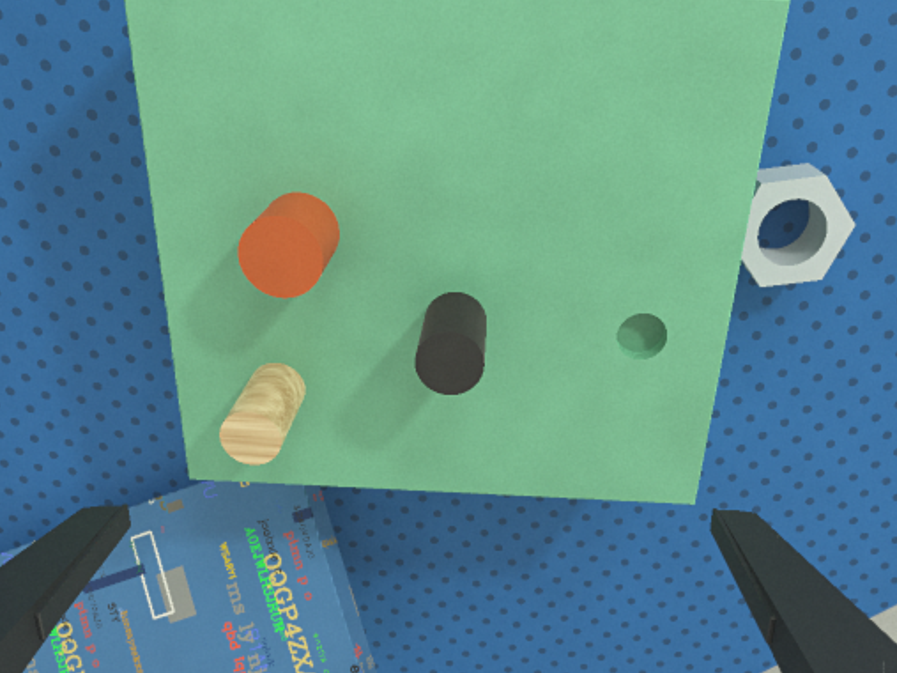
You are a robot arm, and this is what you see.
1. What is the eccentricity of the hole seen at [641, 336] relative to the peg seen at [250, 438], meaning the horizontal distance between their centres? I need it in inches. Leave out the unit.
3.9
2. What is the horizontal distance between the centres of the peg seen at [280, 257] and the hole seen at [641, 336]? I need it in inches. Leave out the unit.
3.6
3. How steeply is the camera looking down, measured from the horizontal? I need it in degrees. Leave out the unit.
67
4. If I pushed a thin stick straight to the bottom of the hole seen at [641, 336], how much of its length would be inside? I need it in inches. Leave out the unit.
0.2
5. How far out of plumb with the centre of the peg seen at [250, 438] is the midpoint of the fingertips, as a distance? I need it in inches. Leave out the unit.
1.9
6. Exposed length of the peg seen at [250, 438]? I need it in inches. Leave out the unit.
1.1
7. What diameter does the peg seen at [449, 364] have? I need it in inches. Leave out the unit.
0.6
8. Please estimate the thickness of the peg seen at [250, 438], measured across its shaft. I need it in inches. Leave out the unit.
0.6
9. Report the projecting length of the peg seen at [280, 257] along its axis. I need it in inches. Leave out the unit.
0.9
